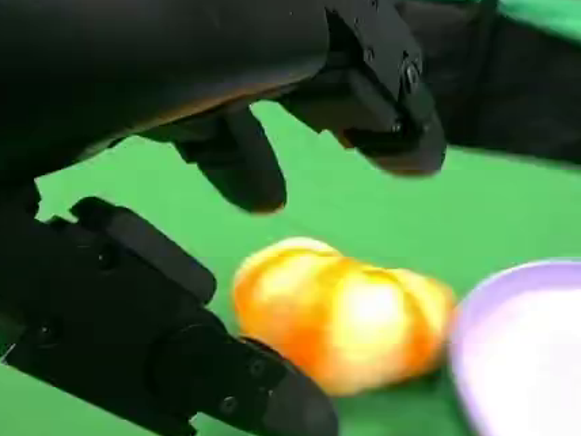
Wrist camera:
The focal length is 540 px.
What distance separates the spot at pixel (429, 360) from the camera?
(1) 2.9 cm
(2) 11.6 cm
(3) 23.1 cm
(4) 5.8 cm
3

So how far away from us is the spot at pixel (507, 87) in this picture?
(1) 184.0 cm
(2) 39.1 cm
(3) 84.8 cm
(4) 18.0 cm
3

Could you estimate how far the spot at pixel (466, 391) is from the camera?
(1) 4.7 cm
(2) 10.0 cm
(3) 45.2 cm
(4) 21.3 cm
4

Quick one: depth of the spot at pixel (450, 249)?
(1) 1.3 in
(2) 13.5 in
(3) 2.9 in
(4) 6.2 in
2

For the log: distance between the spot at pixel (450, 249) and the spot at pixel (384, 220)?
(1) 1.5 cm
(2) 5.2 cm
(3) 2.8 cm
2

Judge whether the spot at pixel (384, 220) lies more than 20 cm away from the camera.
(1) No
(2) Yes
2

